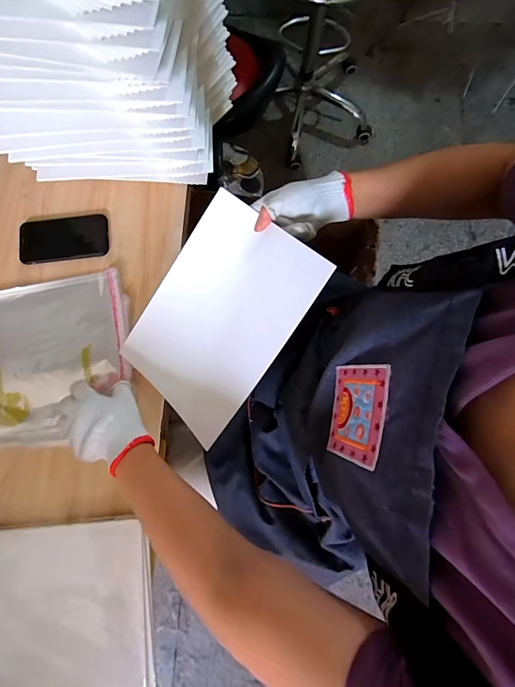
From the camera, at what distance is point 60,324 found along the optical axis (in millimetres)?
539

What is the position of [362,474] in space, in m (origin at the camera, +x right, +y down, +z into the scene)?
(0.077, 0.097, 0.282)

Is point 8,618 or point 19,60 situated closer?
point 19,60

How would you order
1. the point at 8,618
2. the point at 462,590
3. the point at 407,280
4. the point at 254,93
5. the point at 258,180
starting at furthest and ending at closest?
1. the point at 258,180
2. the point at 254,93
3. the point at 8,618
4. the point at 407,280
5. the point at 462,590

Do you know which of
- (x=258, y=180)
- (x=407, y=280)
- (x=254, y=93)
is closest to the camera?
(x=407, y=280)

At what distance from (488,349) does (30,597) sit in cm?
63.3

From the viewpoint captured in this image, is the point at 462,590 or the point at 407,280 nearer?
the point at 462,590

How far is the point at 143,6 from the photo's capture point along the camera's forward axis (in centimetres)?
26.0

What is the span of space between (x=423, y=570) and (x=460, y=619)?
25 millimetres

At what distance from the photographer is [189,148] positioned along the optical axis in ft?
1.547

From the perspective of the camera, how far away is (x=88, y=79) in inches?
13.21

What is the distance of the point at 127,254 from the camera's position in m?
0.562

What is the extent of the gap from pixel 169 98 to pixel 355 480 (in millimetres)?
430

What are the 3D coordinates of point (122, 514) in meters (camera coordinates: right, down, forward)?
(-0.197, 0.241, 0.506)

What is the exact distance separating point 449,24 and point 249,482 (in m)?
2.284

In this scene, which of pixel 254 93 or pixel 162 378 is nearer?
pixel 162 378

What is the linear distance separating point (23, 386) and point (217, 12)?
0.608 meters

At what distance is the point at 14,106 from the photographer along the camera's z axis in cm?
37.6

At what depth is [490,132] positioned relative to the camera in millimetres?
1551

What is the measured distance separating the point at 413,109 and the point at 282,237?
156.6 centimetres

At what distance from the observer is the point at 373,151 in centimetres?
146.3

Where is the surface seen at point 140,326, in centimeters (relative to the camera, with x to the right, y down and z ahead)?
(-18.2, -3.0, 52.0)

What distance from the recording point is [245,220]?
0.463 metres
